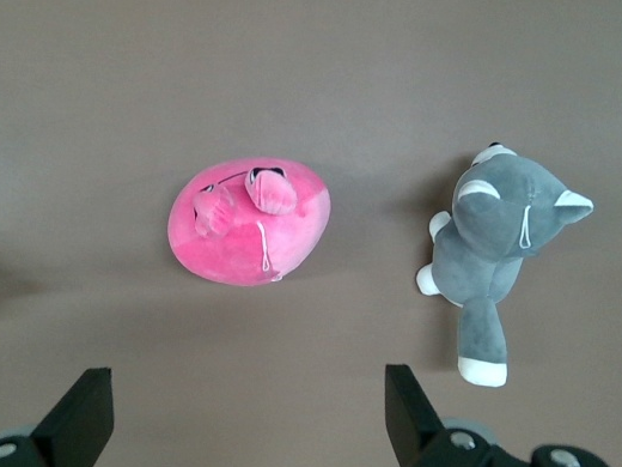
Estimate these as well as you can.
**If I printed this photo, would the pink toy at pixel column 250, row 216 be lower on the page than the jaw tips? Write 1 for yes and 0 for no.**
0

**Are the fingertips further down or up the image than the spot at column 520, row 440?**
up

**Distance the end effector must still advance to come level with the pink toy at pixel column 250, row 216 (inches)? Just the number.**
11.9

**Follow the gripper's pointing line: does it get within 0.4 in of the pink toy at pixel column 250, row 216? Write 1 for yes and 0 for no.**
0

